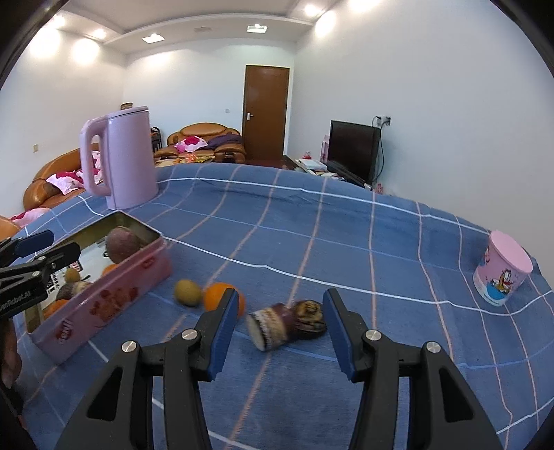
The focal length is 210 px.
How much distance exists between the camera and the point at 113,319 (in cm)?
15.6

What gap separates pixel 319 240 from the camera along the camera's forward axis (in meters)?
0.31

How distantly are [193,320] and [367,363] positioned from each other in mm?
163

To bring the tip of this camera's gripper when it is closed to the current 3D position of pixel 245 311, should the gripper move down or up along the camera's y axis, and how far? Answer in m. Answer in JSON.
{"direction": "down", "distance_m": 0.033}

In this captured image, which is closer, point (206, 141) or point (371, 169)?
point (371, 169)

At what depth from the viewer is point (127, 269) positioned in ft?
0.55

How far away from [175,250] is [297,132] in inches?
148.12

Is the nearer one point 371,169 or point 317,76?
point 371,169

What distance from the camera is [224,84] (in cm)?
321.1

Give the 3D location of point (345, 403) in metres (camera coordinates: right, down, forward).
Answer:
(0.049, 0.122, 0.116)

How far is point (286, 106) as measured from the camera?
3.71 metres

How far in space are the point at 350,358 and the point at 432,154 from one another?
1.36m

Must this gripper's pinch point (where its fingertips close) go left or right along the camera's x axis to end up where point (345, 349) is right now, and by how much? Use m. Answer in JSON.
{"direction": "right", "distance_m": 0.024}

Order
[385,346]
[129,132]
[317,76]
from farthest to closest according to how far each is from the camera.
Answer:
[317,76], [129,132], [385,346]

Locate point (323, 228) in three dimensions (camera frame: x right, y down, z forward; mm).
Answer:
(70, -15, 327)

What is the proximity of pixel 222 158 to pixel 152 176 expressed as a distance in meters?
2.84

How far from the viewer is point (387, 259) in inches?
10.91

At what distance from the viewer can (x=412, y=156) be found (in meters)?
1.12

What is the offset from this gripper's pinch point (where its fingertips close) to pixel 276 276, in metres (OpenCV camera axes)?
(-0.004, 0.006, 0.108)

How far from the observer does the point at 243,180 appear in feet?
1.27

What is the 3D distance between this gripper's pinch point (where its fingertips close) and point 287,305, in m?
0.08

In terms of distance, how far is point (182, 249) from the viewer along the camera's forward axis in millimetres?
266

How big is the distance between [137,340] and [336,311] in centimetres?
17.3

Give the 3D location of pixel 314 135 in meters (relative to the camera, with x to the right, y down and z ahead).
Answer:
(0.495, -1.450, 2.739)

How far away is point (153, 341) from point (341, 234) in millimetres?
286

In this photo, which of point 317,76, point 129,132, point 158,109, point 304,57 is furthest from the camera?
point 158,109

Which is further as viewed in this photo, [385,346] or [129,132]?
[129,132]
